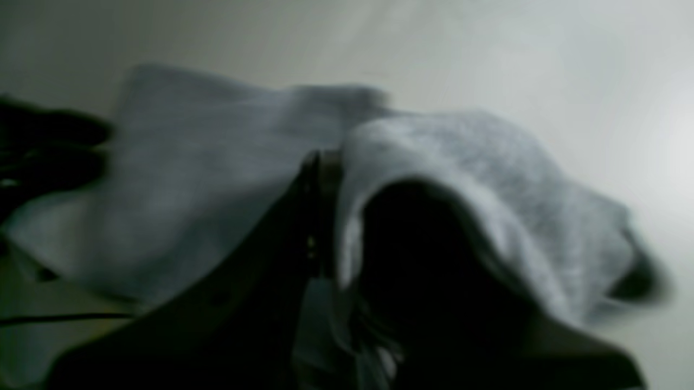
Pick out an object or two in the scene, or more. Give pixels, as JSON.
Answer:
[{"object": "cloth", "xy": [488, 178]}]

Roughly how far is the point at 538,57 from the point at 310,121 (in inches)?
6.50

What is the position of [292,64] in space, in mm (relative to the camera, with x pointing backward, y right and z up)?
(-235, -44, 104)

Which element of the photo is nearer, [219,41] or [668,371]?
[668,371]

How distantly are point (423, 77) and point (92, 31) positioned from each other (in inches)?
12.03

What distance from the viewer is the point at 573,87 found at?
0.20 m

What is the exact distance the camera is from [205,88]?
0.24 m

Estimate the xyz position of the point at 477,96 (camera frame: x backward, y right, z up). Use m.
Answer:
(-0.210, 0.092, 0.070)

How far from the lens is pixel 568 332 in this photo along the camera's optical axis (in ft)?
0.16

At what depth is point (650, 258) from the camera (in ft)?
0.59

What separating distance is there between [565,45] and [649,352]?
20.3 cm

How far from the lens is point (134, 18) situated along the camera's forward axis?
0.27 metres

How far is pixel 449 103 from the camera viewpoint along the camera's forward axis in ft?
0.70

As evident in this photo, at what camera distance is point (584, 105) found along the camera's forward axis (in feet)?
0.65

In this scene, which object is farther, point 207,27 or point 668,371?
point 207,27

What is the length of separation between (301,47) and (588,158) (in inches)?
8.66

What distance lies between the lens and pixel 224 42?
0.809 feet
